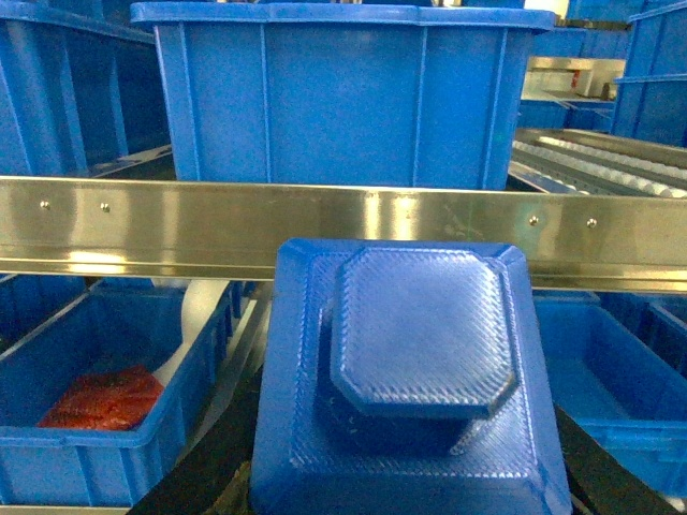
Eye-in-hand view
the spot at pixel (200, 21) range from camera = 13.5 in.
greater camera distance (the spot at pixel (162, 46), the spot at pixel (73, 162)) = The spot at pixel (73, 162).
the spot at pixel (627, 117) distance to camera = 46.2 in.
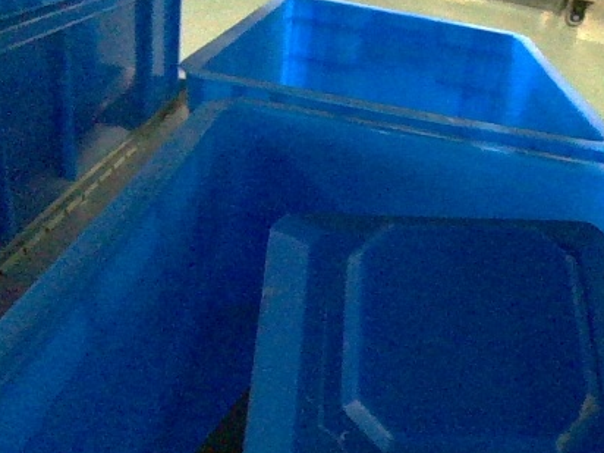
the spot at pixel (126, 38) range from camera = 25.5 in.
greater camera distance (the spot at pixel (79, 179), the spot at pixel (491, 230)) = The spot at pixel (79, 179).
the spot at pixel (488, 396) distance to camera = 2.4 in.
